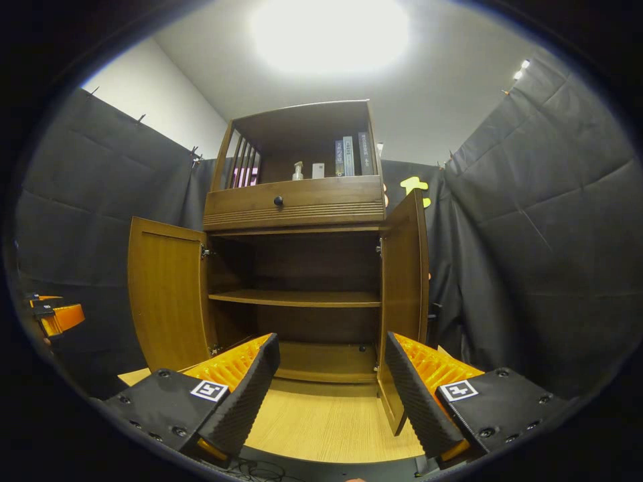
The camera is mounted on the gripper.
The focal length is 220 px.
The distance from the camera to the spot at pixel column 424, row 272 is 24.3 cm.
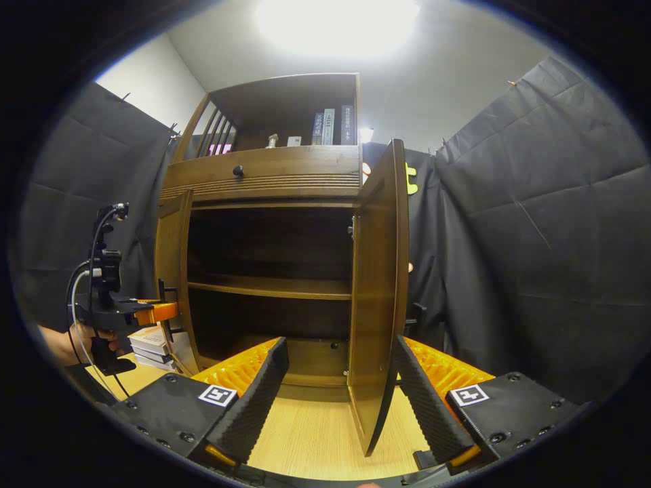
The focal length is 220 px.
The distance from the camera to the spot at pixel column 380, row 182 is 22.9 cm.
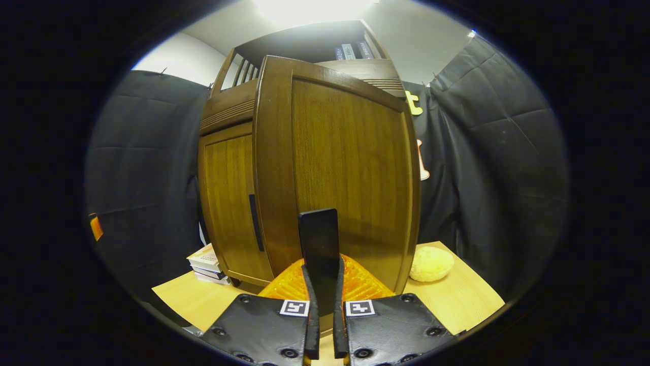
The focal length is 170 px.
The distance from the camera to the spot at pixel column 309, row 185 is 13.9 cm.
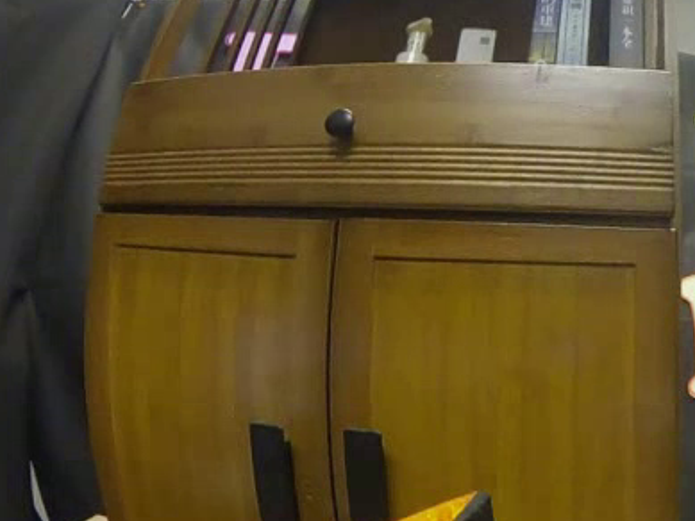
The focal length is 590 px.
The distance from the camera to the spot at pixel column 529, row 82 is 45.3 cm.
